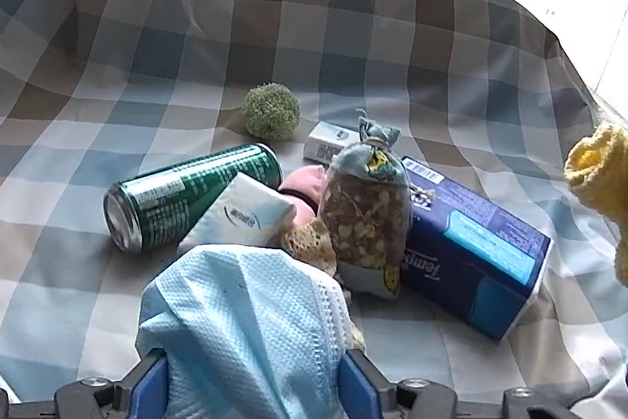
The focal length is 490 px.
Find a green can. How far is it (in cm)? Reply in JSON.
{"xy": [150, 210], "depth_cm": 33.8}
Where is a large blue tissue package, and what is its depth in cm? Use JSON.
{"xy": [471, 254], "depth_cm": 33.1}
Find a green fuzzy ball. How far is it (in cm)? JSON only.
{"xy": [271, 107], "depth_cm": 49.7}
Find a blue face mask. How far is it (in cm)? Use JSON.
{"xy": [249, 326], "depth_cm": 13.0}
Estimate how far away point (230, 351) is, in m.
0.124
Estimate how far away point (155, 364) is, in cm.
12.5
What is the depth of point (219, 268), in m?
0.143
